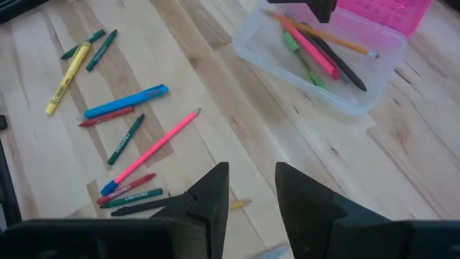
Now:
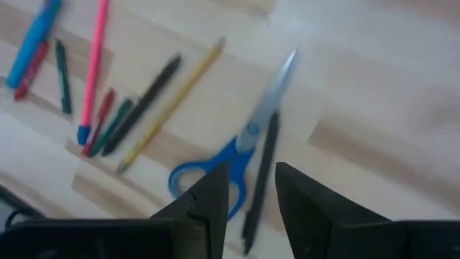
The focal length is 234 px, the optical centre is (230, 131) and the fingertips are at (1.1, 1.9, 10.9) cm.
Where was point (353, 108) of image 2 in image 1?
out of view
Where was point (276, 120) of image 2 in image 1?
out of view
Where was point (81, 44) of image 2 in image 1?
[155, 128]
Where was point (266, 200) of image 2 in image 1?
out of view
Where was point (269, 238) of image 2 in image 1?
out of view
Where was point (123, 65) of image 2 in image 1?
[174, 164]
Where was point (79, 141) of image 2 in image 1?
[102, 191]
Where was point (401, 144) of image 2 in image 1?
out of view
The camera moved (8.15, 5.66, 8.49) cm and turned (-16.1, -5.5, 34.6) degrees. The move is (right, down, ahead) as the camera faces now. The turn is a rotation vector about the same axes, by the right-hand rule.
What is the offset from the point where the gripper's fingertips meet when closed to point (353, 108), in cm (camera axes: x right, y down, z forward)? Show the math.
In image 1: out of view, so can't triangulate
Depth by eye ≈ 20.2 cm
Right of the camera ≈ 10.8 cm
Down from the camera ≈ -2.0 cm
From the fingertips = (right, down, depth) − fingertips = (10.8, -2.0, 20.2) − (1.1, 1.9, 10.9) = (9.7, -3.9, 9.3) cm
Would the fingertips close on that exact spot? no
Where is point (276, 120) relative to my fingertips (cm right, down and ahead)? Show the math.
In image 1: out of view, so can't triangulate
Depth by eye ≈ 21.7 cm
Right of the camera = (x − centre x) × depth / focal length = (276 − 230) × 21.7 / 234 = 4.3 cm
Down from the camera = (y − centre y) × depth / focal length = (120 − 131) × 21.7 / 234 = -1.0 cm
From the fingertips = (right, down, depth) − fingertips = (4.3, -1.0, 21.7) − (1.1, 1.9, 10.9) = (3.2, -2.9, 10.8) cm
Would the fingertips close on that exact spot? no
